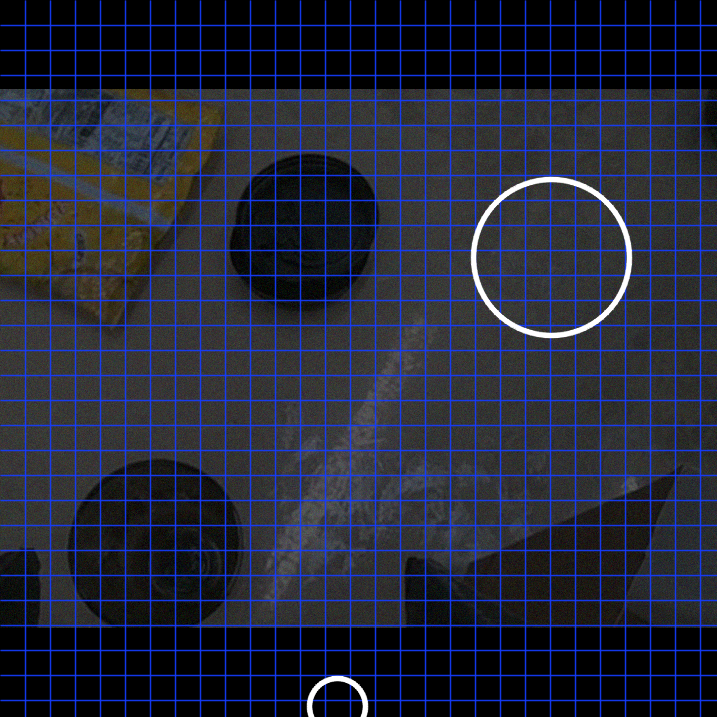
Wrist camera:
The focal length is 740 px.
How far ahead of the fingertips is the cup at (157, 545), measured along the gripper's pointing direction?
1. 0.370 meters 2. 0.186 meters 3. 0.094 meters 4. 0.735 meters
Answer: 2
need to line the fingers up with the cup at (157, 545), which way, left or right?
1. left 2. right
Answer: 1
